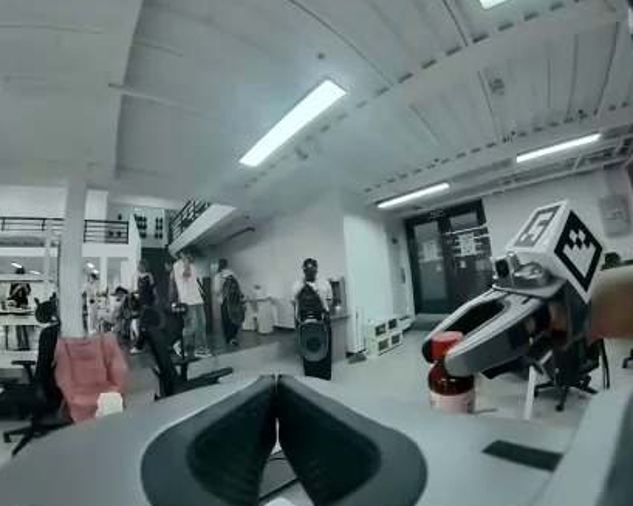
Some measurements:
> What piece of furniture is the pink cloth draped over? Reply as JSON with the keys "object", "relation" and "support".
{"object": "pink cloth", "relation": "on", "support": "chair"}
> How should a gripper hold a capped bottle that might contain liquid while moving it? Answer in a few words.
Firmly, upright, without crushing it
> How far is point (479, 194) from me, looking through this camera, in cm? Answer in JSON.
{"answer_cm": 438}
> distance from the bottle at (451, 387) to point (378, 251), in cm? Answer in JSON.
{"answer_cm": 452}
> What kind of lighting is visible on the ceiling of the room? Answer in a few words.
Bright, long white ceiling lights
